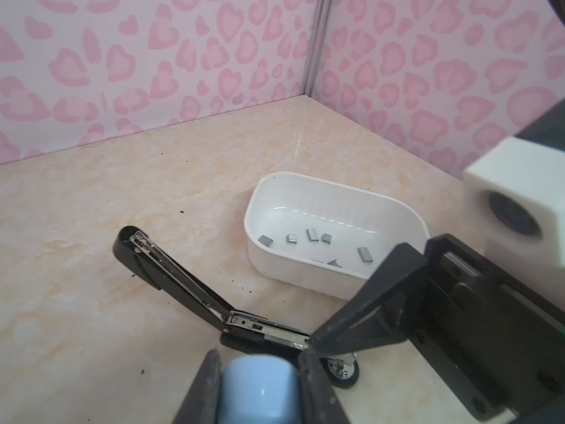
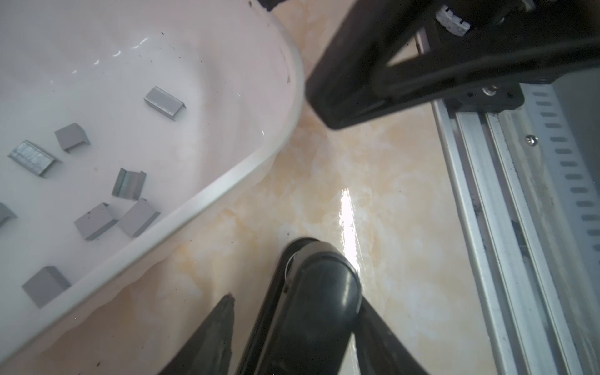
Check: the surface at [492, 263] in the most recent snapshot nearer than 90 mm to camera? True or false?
false
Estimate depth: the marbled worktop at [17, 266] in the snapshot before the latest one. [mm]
around 329 mm
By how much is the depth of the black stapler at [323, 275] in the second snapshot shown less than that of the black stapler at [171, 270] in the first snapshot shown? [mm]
199 mm
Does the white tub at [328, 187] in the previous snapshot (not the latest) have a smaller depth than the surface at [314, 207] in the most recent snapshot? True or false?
false
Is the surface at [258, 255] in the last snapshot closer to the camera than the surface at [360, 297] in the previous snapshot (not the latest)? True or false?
true
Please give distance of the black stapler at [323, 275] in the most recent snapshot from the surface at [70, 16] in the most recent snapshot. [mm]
around 205 mm
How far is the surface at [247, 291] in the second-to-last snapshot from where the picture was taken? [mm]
around 368 mm
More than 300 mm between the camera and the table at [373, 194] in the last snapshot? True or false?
false
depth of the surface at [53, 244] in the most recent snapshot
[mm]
around 122 mm
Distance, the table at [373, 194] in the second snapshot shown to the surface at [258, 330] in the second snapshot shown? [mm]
around 115 mm
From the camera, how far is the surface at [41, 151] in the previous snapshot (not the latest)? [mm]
around 508 mm
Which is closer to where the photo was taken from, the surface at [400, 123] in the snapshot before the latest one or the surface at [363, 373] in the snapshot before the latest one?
the surface at [363, 373] in the snapshot before the latest one
